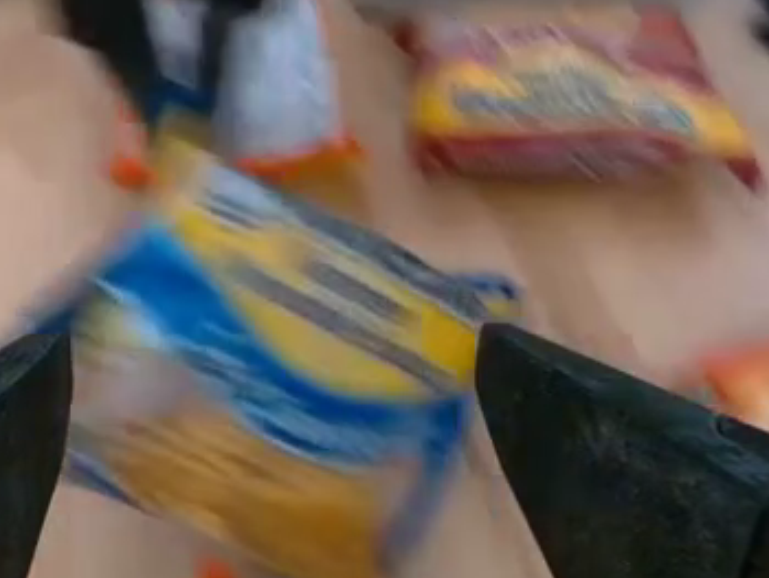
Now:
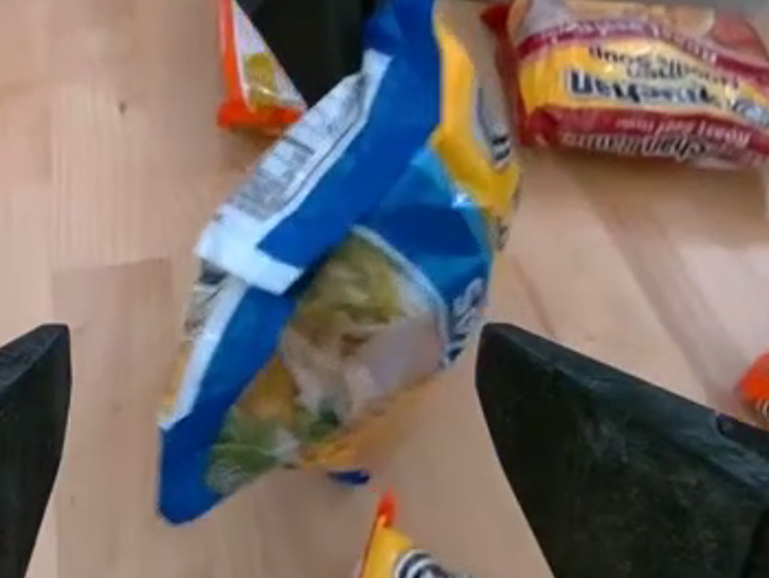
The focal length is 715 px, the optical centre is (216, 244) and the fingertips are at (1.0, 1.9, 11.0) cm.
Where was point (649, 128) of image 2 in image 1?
[547, 145]
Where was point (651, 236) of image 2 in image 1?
[567, 253]
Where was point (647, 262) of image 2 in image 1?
[563, 282]
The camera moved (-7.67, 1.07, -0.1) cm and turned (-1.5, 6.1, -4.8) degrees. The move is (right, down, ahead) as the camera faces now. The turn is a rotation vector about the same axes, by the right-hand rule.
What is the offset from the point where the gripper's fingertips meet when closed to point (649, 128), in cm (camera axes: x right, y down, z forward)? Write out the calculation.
In image 1: (547, 145)
Lens distortion: small
Corrected for the turn = (547, 145) rotated by (1.5, -6.1, 4.8) degrees = (467, 154)
Shift in x = 467 − 649 = -182 px
Pixels from centre = 467 − 216 = 251 px
Depth = (focal length × move right − pixels from centre × move ahead) ÷ shift = (715 × (-7.67) − 251 × (-0.1)) ÷ (-182) = (-5484.05 − (-25.1)) ÷ (-182) = -5458.95 ÷ (-182) = 30.0 cm
Right of the camera ≈ 18.4 cm
Down from the camera ≈ -4.9 cm
Offset = (right, down, depth) − fingertips = (18.4, -4.9, 30.0) − (1.0, 1.9, 11.0) = (17.4, -6.8, 19.0) cm
Between the fingers? no
